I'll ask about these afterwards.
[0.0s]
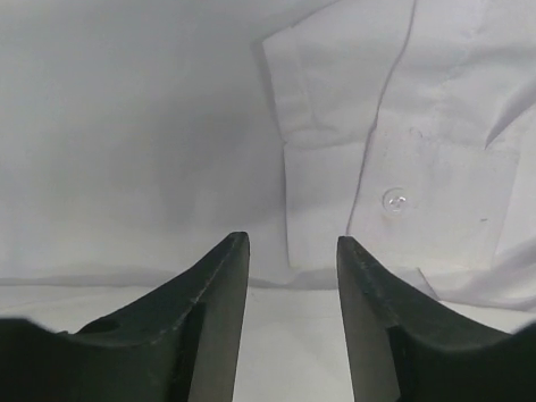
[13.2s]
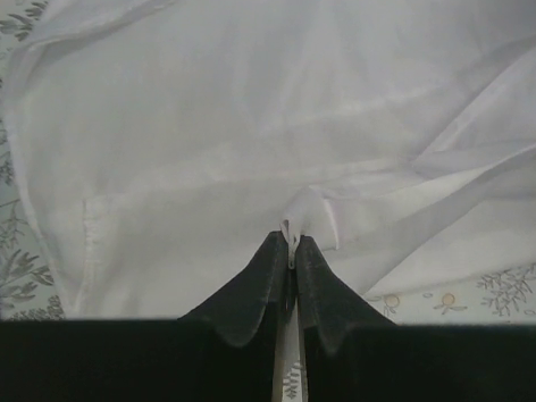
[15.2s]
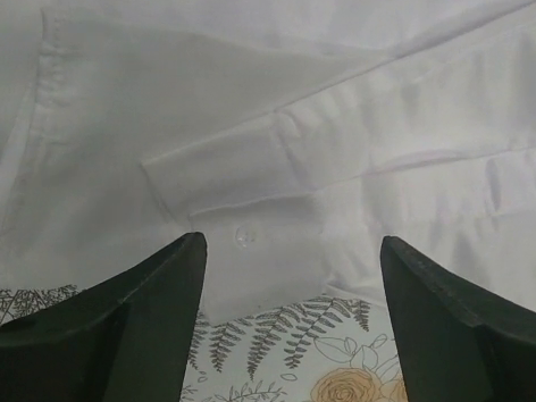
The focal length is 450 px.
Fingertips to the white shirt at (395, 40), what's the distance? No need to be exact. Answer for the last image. about 10 centimeters
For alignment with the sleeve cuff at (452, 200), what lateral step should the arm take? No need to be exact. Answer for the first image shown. right 7 centimeters
